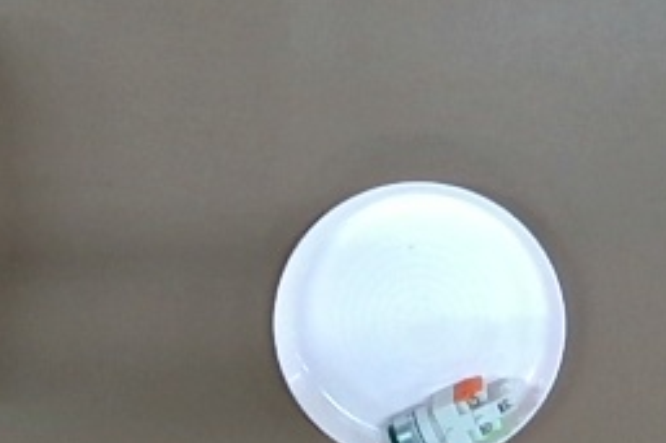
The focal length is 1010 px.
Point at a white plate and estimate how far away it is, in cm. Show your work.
Pixel: (390, 294)
Edge pixels: (273, 325), (566, 325)
Size in pixels = 566 - 273 = 293 px
Physical size ≈ 18.5 cm
Depth = focal length * physical size / size in pixels = 1010 * 18.5 / 293 = 63.8 cm
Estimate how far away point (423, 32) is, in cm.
62.8
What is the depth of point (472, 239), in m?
0.634
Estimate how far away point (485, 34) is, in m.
0.626
